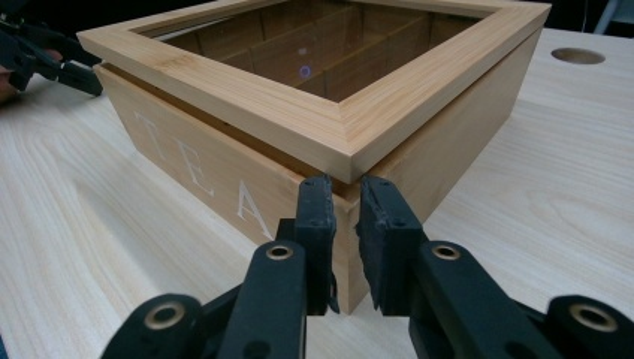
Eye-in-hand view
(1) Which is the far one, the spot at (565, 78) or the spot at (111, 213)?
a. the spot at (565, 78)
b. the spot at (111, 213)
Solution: a.
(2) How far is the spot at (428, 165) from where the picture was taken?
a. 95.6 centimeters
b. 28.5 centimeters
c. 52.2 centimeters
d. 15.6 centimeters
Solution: d.
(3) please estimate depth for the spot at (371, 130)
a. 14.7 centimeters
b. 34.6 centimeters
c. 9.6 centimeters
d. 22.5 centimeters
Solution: c.
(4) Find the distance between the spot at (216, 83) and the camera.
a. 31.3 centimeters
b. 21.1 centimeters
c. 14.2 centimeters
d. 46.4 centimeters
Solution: c.
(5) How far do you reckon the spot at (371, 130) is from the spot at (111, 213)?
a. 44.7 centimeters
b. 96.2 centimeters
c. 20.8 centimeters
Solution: c.
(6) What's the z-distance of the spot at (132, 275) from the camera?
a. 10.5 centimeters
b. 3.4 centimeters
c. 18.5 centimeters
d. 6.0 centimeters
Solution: c.
